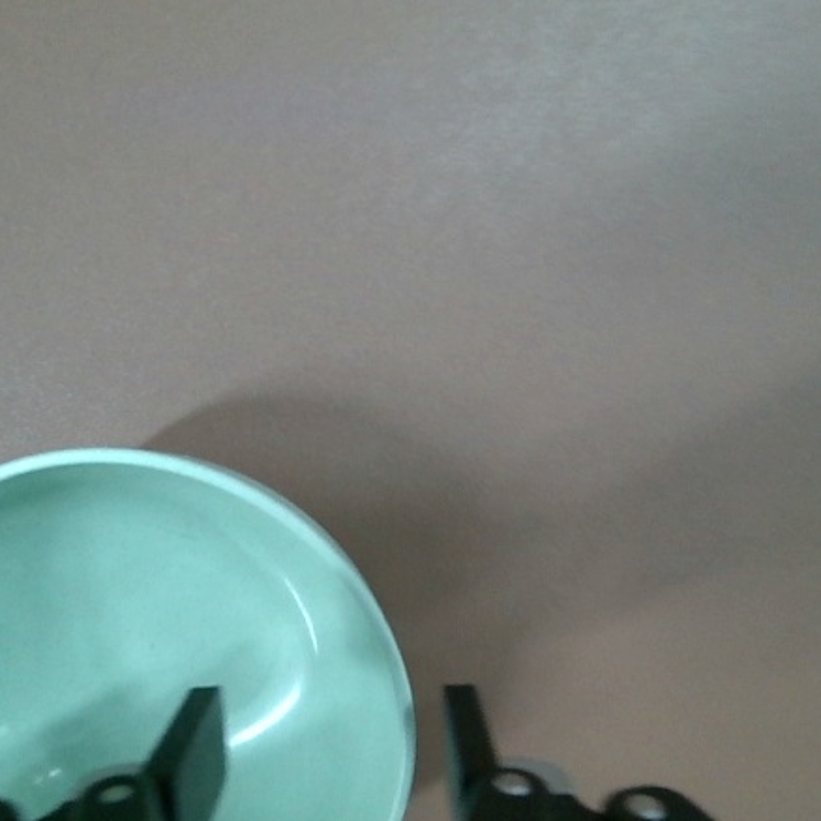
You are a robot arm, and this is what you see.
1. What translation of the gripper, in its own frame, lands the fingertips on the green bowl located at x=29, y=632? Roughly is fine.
You'd move 8 centimetres left, 1 centimetre up and 2 centimetres forward.
